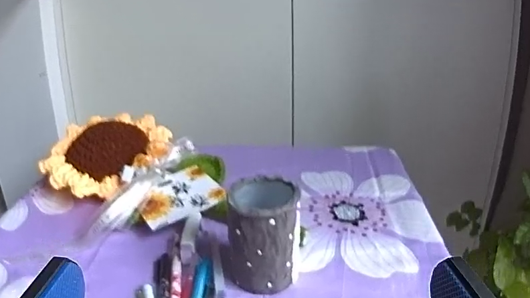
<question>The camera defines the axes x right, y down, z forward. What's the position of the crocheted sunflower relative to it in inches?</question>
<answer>(-8.2, 0.8, 21.7)</answer>
